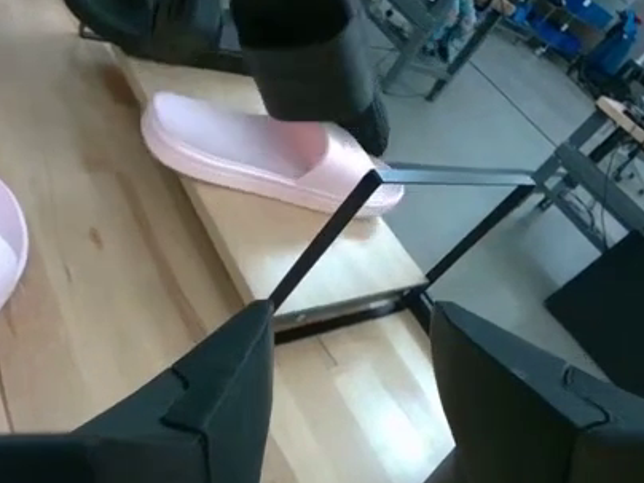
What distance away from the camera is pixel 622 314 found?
2.29 meters

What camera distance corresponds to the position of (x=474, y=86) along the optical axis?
457.3cm

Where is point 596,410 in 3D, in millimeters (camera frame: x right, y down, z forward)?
(33, 21, 64)

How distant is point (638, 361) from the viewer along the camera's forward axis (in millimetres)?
2255

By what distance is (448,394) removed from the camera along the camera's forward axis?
96 millimetres

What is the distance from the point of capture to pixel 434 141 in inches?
129.24

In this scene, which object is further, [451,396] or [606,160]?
[606,160]

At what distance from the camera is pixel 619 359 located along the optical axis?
2302 millimetres

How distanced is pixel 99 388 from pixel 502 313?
87.06 inches

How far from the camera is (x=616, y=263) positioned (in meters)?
2.30

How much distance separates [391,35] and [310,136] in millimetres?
3439

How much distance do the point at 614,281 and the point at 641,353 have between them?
32.0 cm

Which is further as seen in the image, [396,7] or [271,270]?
[396,7]

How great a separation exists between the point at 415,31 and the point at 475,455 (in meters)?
3.71

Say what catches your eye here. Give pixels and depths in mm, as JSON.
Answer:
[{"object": "pink slide", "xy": [263, 152], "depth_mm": 446}]

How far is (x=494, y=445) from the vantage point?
0.259 feet

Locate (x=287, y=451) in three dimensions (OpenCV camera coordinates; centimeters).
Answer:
(-2.3, 14.3, 35.6)

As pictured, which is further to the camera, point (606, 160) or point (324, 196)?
point (606, 160)
